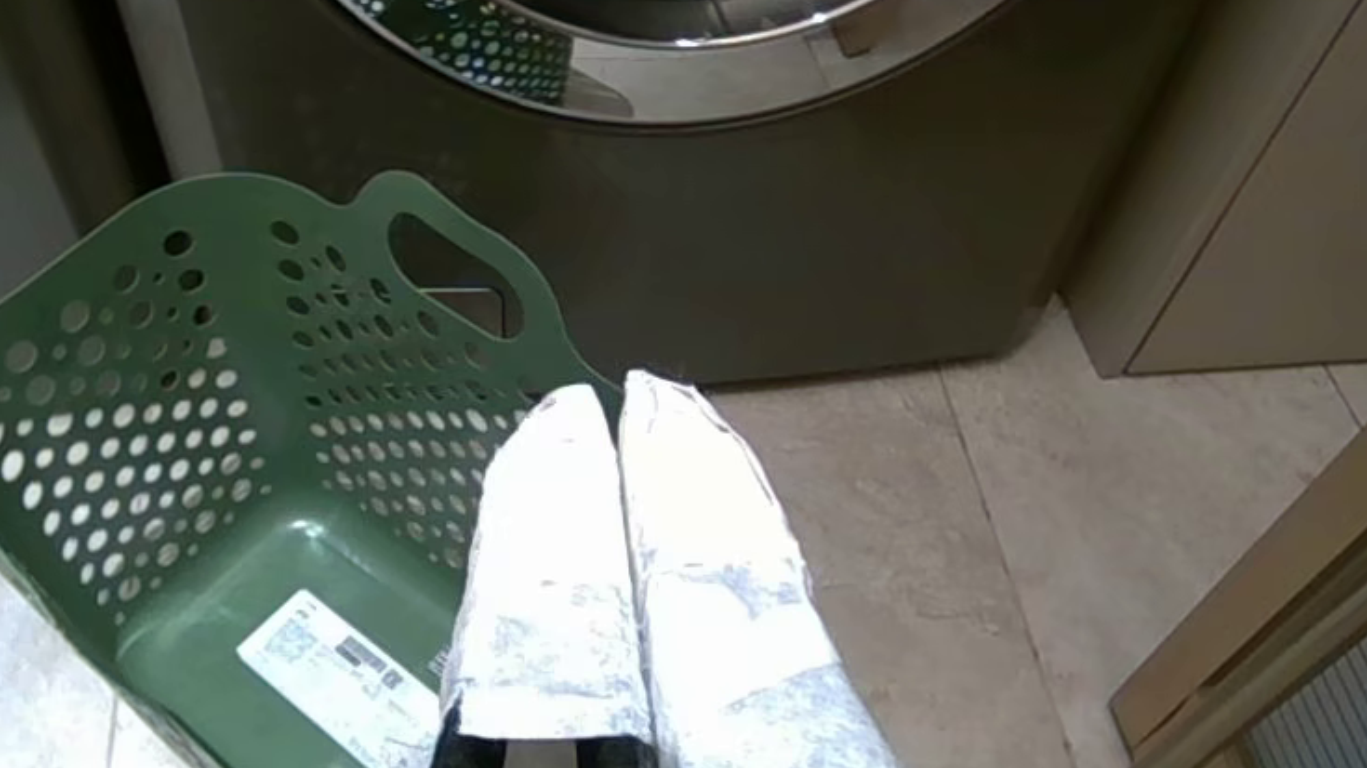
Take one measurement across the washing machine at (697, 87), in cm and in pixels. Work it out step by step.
Physical size ≈ 63.7 cm
Edge pixels: (145, 87), (1155, 87)
Apparent size = 1155 - 145 = 1010 px
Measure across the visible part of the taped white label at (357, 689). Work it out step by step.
Physical size ≈ 6.7 cm
Edge pixels: (323, 729), (388, 655)
Apparent size = sqrt((388 - 323)^2 + (729 - 655)^2) = 98 px
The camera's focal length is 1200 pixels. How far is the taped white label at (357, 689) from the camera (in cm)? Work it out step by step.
Distance from the camera = focal length * physical size / apparent size = 1200 * 6.7 / 98 = 82.0 cm
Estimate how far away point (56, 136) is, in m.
0.753
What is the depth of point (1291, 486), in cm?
91.7
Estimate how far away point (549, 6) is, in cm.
66.5
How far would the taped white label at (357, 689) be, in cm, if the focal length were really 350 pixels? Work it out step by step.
Distance from the camera = focal length * physical size / apparent size = 350 * 6.7 / 98 = 23.9 cm
